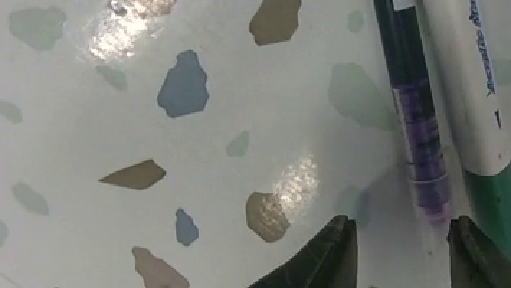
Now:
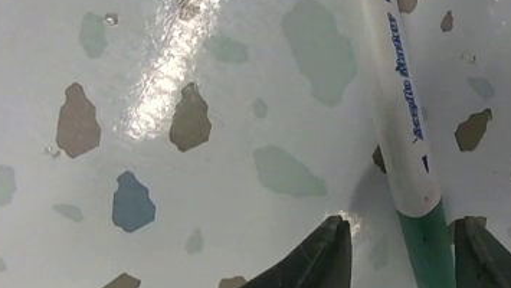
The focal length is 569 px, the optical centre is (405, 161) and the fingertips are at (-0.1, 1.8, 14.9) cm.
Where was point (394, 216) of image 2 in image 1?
[458, 167]
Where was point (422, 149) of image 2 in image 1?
[494, 103]
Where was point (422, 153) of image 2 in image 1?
[494, 108]
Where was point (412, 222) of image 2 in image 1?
[475, 179]
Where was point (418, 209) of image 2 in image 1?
[485, 166]
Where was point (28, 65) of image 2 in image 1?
out of view
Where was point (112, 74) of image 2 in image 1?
out of view
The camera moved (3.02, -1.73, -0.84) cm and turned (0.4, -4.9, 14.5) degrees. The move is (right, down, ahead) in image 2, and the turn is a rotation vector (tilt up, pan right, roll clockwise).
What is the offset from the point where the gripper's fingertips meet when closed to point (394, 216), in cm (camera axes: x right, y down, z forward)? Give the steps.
In image 1: (458, 167)
Lens distortion: small
Without the rotation = (458, 167) rotated by (-0.4, 4.9, -14.5) degrees = (507, 151)
Shift in x = 507 - 394 = 113 px
Pixels from centre = 507 - 405 = 102 px
Depth = (focal length · move right - pixels from centre · move ahead) / shift = (569 · 3.02 - 102 · (-0.84)) / 113 = (1718.38 - (-85.68)) / 113 = 1804.06 / 113 = 16.0 cm
Right of the camera = (x - centre x) · depth / focal length = (394 - 405) · 16.0 / 569 = -0.3 cm
Down from the camera = (y - centre y) · depth / focal length = (216 - 161) · 16.0 / 569 = 1.5 cm
From the fingertips = (right, down, depth) - fingertips = (-0.3, 1.5, 16.0) - (-0.1, 1.8, 14.9) = (-0.2, -0.3, 1.1) cm
Would closing now pinch that exact spot? maybe
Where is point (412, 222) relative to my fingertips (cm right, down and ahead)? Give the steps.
In image 1: (475, 179)
Lens distortion: small
Without the rotation = (475, 179) rotated by (-0.4, 4.9, -14.5) degrees = (527, 159)
Shift in x = 527 - 412 = 115 px
Pixels from centre = 527 - 405 = 122 px
Depth = (focal length · move right - pixels from centre · move ahead) / shift = (569 · 3.02 - 122 · (-0.84)) / 115 = (1718.38 - (-102.48)) / 115 = 1820.86 / 115 = 15.8 cm
Right of the camera = (x - centre x) · depth / focal length = (412 - 405) · 15.8 / 569 = 0.2 cm
Down from the camera = (y - centre y) · depth / focal length = (222 - 161) · 15.8 / 569 = 1.7 cm
From the fingertips = (right, down, depth) - fingertips = (0.2, 1.7, 15.8) - (-0.1, 1.8, 14.9) = (0.3, -0.1, 0.9) cm
Would closing now pinch that exact spot? maybe
